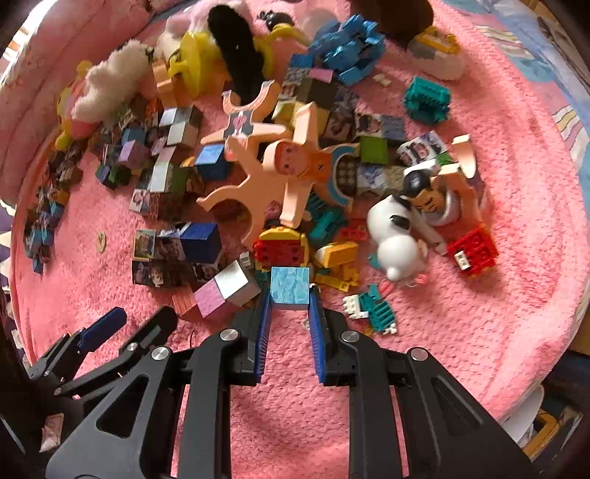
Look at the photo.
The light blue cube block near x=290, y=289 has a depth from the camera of 0.117 m.
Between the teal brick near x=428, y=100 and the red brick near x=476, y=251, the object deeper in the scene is the teal brick.
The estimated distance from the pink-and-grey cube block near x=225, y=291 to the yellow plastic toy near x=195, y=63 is 0.202 m.
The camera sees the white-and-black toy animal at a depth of 0.131 m.
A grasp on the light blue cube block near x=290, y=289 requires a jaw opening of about 0.021 m.
